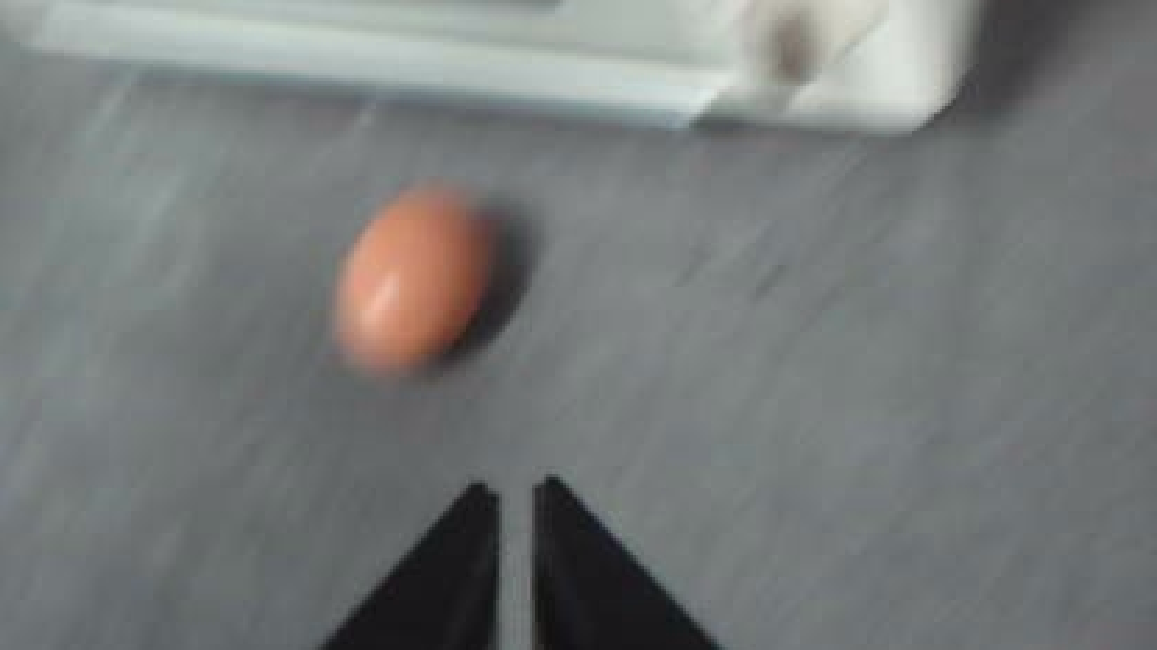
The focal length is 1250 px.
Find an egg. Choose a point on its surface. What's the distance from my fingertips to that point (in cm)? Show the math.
Where the fingertips would meet: pixel (520, 518), depth ≈ 12.3 cm
Egg: pixel (416, 274), depth ≈ 37.8 cm
Ahead = object depth − fingertip depth = 37.8 − 12.3 = 25.5 cm
Right of the fingertips ≈ -2.9 cm
Down from the fingertips ≈ -1.2 cm
Total distance = √(ahead² + right² + down²) = √(25.5² + (-2.9)² + (-1.2)²) = 25.7 cm
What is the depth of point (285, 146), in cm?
47.4
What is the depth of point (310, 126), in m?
0.475
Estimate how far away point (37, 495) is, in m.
0.425
